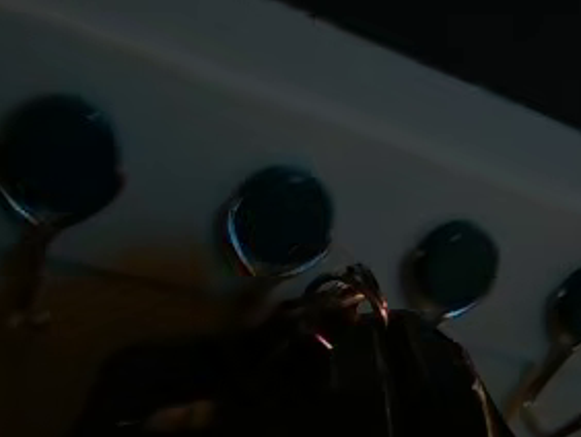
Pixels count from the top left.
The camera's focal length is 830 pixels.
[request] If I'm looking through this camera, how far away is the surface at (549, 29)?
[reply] 171 millimetres.
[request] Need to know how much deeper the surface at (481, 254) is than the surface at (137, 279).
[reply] 29 millimetres.
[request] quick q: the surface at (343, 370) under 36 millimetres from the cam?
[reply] No.
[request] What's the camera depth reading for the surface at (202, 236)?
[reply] 151 millimetres.
